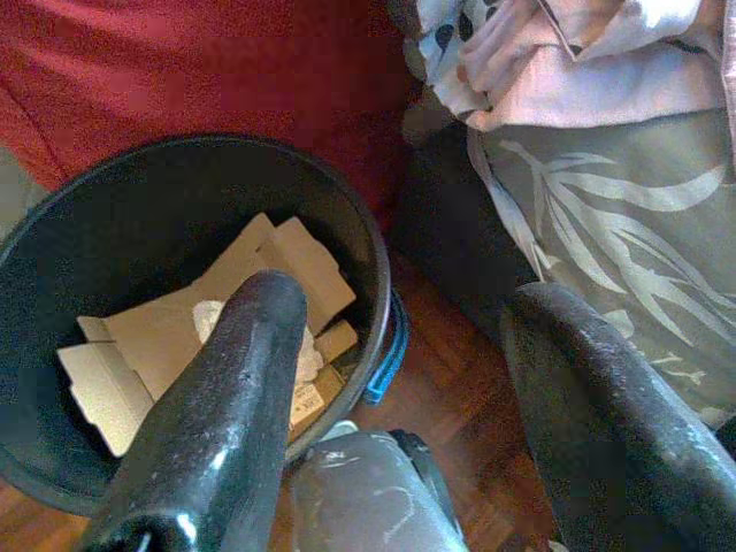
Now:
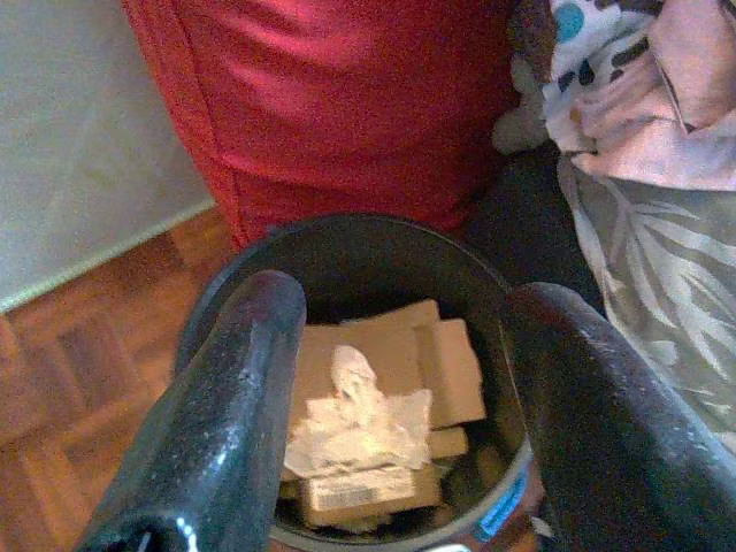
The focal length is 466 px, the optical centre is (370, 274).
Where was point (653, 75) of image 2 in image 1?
[528, 3]
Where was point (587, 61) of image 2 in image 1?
[462, 12]
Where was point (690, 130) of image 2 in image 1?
[577, 52]
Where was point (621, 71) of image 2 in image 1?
[495, 8]
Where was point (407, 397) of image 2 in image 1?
hidden
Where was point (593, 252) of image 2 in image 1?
[519, 228]
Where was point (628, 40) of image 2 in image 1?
out of view
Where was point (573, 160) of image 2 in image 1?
[467, 121]
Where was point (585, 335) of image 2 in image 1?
on the gripper
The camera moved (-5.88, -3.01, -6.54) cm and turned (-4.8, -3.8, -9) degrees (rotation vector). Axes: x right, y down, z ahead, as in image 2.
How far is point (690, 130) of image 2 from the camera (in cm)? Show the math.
In image 1: (577, 52)
Lens distortion: small
With the camera's turn undone = (577, 52) rotated by (4.8, 3.8, 9) degrees = (664, 34)
Parallax in y = 34 - 130 = -96 px
Pixels from centre = 34 - 274 = -240 px
Depth = (focal length * move down - pixels from centre * move ahead) / parallax = (466 * (-3.01) - (-240) * (-6.54)) / (-96) = (-1402.66 - 1569.6) / (-96) = -2972.26 / (-96) = 31.0 cm
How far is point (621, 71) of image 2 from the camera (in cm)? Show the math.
In image 1: (495, 8)
Lens distortion: small
With the camera's turn undone = (495, 8) rotated by (4.8, 3.8, 9) degrees = (583, -26)
Parallax in y = -26 - 71 = -97 px
Pixels from centre = -26 - 274 = -300 px
Depth = (focal length * move down - pixels from centre * move ahead) / parallax = (466 * (-3.01) - (-300) * (-6.54)) / (-97) = (-1402.66 - 1962) / (-97) = -3364.66 / (-97) = 34.7 cm
